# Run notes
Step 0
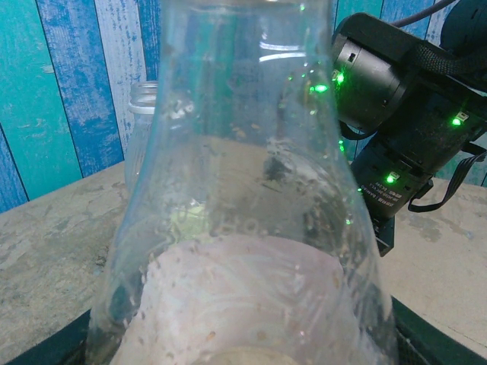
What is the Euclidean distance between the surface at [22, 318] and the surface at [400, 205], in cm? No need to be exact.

Straight line: 34 cm.

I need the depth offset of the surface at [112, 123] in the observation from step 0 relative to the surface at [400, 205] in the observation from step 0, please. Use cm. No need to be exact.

33 cm farther.

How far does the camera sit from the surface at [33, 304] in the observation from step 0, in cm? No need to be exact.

28 cm from the camera.

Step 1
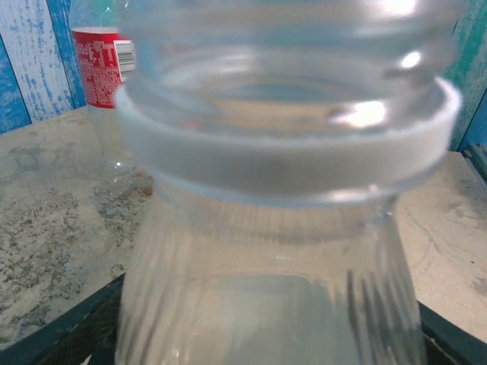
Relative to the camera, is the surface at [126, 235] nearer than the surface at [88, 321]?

no

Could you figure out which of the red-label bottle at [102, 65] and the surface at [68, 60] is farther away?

Farther: the surface at [68, 60]

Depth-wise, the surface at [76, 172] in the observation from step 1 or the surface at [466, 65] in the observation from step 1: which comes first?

Going with the surface at [76, 172] in the observation from step 1.

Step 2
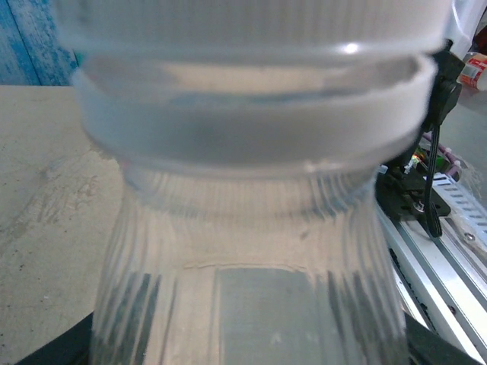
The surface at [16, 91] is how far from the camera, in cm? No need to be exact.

About 49 cm from the camera.

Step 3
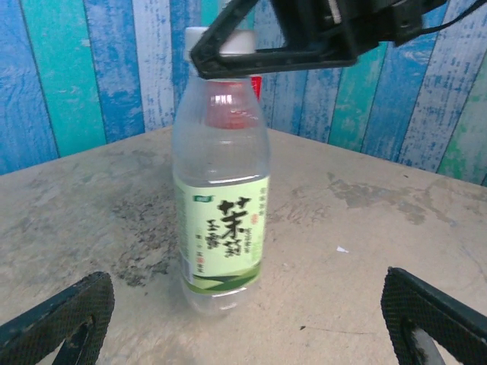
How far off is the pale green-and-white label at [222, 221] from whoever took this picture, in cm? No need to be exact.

The camera is 19 cm from the pale green-and-white label at [222, 221].

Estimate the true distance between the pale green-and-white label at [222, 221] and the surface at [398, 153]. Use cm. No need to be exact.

Best guess: 59 cm.

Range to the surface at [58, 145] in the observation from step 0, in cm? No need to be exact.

Roughly 48 cm from the viewpoint.

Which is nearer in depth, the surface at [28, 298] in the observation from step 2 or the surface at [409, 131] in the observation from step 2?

The surface at [28, 298] in the observation from step 2 is nearer the lens.

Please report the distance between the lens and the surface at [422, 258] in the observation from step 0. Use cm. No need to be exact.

I'd say 35 cm.

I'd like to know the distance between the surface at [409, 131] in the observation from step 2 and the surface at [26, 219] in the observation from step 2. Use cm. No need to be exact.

Roughly 40 cm.

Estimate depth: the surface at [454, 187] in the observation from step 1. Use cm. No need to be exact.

40 cm from the camera.

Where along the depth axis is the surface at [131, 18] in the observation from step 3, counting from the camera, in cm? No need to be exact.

About 56 cm.

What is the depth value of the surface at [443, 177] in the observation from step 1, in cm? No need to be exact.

Estimated at 43 cm.

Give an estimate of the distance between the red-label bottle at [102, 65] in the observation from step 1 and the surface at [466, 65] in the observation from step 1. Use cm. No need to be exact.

It's about 56 cm.

